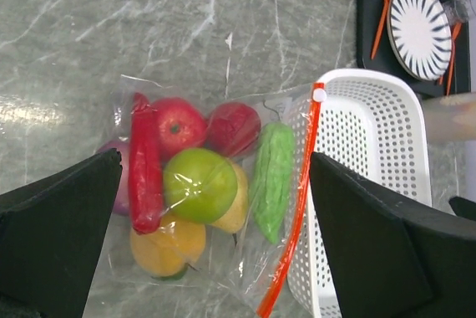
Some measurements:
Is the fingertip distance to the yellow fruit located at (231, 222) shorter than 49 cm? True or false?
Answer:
true
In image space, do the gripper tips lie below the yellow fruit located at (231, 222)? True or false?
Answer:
false
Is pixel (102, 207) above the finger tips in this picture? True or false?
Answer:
false
